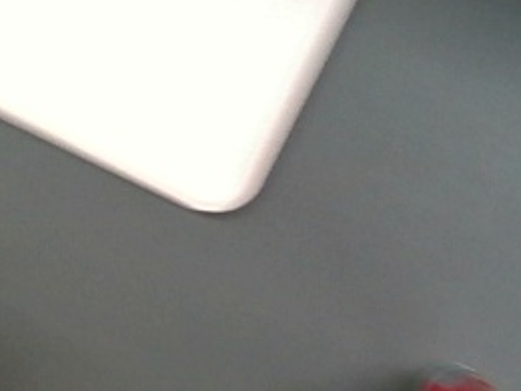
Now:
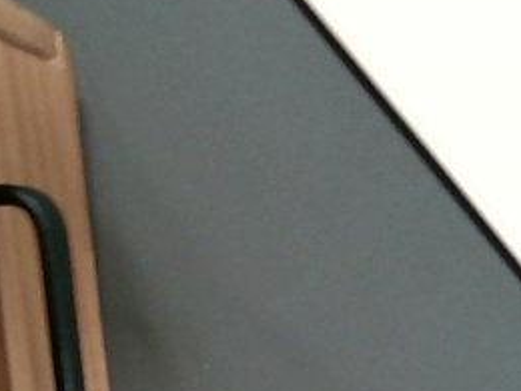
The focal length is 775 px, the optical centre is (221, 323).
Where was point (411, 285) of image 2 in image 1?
[64, 205]
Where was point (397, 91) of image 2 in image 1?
out of view
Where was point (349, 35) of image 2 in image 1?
out of view
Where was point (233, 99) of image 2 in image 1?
out of view
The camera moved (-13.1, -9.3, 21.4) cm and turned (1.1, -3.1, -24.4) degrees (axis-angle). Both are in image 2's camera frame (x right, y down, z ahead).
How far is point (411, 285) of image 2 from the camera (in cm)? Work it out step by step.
In image 1: (64, 205)
Lens distortion: small
With the camera's turn undone = (64, 205) rotated by (-1.1, 3.1, 24.4) degrees = (165, 176)
Disparity in x = 165 − 411 = -246 px
Pixels from centre = 165 − 221 = -56 px
Depth = (focal length × move right − pixels from centre × move ahead) / disparity = (775 × (-13.1) − (-56) × 21.4) / (-246) = (-10152.5 − (-1198.4)) / (-246) = -8954.1 / (-246) = 36.4 cm
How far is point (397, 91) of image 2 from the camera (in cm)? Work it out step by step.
In image 1: out of view, so can't triangulate
Depth by eye ≈ 34.9 cm
